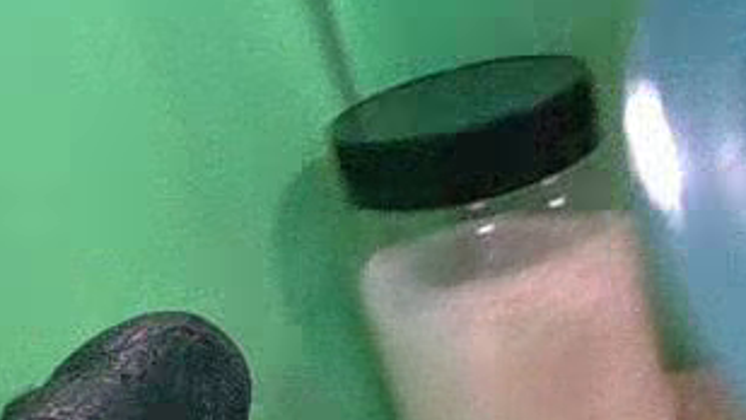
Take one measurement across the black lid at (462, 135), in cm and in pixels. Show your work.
Physical size ≈ 9.4 cm
Opposite edges: (340, 166), (595, 102)
Size in the image = sqrt((595 - 340)^2 + (166 - 102)^2) = 263 px
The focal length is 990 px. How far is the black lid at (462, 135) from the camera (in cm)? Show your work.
Distance from the camera = focal length * physical size / size in the image = 990 * 9.4 / 263 = 35.4 cm
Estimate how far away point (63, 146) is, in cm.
27.7
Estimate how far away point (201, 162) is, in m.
0.334
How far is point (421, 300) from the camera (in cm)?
36.0
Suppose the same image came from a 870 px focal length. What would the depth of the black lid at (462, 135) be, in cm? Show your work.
Distance from the camera = focal length * physical size / size in the image = 870 * 9.4 / 263 = 31.1 cm
